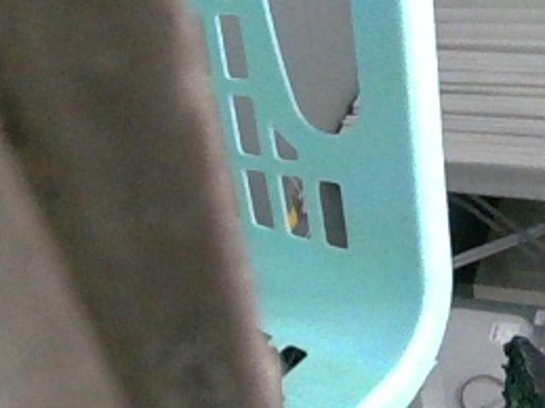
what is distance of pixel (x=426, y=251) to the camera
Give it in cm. About 26.6 centimeters.
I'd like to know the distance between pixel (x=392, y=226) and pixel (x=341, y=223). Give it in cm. About 1.9 centimeters.
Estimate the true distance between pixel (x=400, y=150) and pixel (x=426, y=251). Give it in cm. About 3.4 centimeters.
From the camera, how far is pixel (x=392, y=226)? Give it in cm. About 26.9 centimeters.
